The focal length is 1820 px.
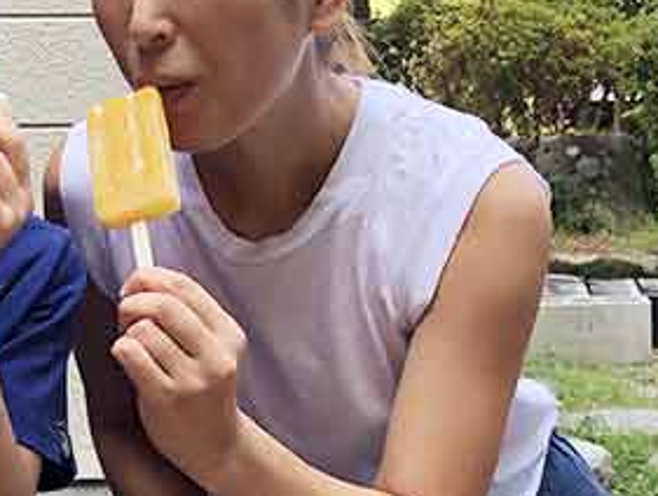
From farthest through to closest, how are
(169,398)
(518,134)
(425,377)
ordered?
(518,134)
(425,377)
(169,398)

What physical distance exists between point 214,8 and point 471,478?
40cm

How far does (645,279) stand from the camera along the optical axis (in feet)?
18.0

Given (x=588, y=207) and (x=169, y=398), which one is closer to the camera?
(x=169, y=398)

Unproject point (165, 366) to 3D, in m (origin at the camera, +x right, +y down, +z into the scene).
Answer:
(-0.10, 0.08, 1.16)

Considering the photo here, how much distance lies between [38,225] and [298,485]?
0.33m

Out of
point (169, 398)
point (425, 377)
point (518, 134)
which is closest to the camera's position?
point (169, 398)

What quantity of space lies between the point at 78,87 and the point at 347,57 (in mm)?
1355

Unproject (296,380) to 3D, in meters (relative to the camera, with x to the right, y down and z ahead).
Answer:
(-0.03, 0.11, 1.49)

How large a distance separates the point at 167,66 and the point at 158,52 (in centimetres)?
1

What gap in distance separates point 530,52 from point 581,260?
2.50 ft

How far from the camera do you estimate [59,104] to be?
290 centimetres

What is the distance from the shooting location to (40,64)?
288 cm

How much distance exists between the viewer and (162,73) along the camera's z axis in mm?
1330

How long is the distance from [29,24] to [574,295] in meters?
2.80

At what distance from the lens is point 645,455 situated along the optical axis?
4829 millimetres

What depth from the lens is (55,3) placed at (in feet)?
9.43

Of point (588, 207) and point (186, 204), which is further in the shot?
point (588, 207)

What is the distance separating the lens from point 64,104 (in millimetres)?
2897

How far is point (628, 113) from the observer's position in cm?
506

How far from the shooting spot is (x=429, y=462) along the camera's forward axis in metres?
1.36

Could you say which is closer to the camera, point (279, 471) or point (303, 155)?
point (279, 471)

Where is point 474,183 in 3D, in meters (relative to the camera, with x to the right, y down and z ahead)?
(0.11, -0.05, 1.44)
